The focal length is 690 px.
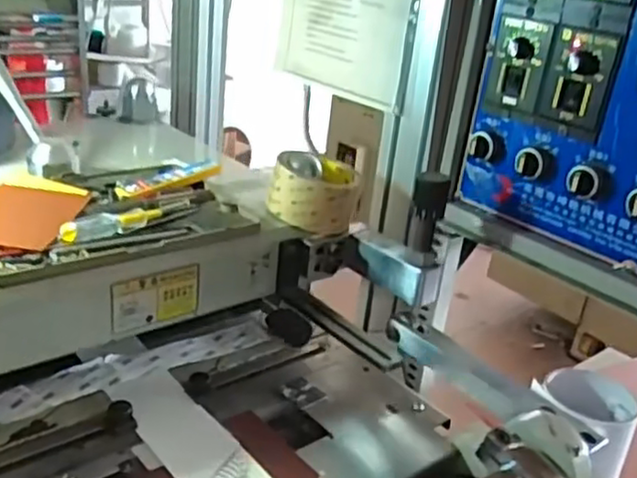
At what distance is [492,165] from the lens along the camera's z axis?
674 millimetres

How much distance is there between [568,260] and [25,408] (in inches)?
19.97

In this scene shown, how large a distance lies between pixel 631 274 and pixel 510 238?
0.12 m

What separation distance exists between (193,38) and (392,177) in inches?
17.71

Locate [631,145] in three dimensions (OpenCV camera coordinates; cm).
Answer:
(25.1, -7.5, 56.3)

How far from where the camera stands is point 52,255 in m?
0.56

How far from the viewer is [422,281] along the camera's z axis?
0.67 m

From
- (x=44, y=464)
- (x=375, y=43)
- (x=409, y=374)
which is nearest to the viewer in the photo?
(x=44, y=464)

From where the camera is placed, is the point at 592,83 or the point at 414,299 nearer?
the point at 592,83

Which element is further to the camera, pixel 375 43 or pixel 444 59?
pixel 375 43

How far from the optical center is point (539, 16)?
605mm

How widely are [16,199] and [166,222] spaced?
0.14 metres

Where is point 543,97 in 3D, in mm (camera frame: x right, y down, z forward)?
(198, -124, 615)

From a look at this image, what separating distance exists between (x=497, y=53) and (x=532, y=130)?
0.263ft

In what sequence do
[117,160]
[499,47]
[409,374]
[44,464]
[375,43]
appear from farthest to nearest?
[117,160] > [409,374] > [375,43] > [499,47] > [44,464]

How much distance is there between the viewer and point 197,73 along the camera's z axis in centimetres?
106.7

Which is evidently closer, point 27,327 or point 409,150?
point 27,327

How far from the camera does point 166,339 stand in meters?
0.73

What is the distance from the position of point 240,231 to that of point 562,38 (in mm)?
328

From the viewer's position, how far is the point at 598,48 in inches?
22.40

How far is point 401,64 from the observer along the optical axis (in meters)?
0.72

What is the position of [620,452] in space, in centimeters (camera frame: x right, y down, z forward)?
(26.7, 19.0, 61.1)

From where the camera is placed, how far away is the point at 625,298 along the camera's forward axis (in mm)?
588
